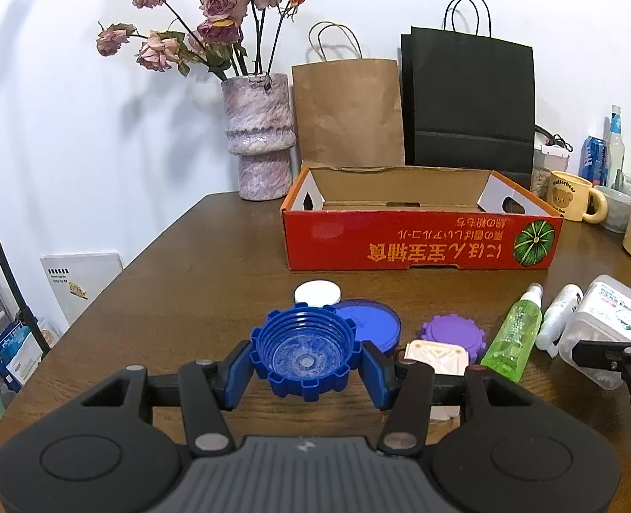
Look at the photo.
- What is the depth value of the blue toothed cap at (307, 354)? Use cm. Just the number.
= 14.9
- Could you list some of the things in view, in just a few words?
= Table, box, paper bags, flowers, vase, bottles, mug, lids
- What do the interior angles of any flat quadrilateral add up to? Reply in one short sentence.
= They add up to 360 degrees.
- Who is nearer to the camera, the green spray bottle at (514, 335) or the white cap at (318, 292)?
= green spray bottle
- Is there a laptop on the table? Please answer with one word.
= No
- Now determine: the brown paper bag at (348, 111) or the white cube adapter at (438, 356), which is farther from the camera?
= brown paper bag
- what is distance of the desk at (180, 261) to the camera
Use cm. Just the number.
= 39.7
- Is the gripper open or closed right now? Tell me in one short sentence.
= The gripper is partly open, with its fingers apart on either side of a blue lid.
